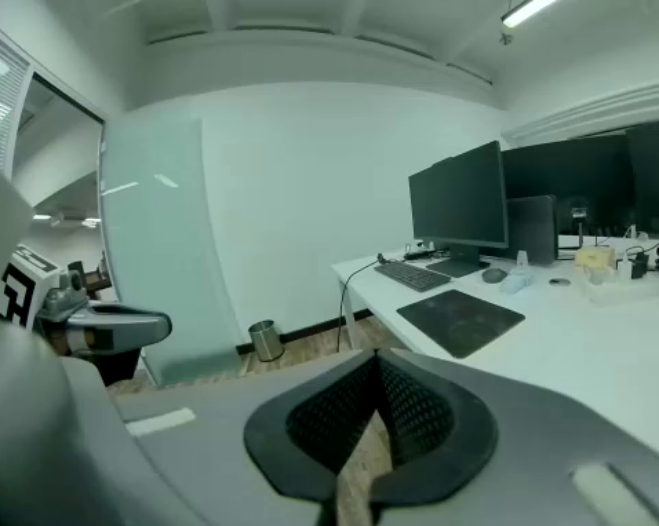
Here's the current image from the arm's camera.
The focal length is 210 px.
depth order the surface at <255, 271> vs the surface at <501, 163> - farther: the surface at <255, 271>
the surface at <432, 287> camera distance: 0.60 metres
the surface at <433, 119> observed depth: 2.02 metres
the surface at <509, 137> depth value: 2.18 metres
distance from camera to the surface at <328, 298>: 2.01 metres
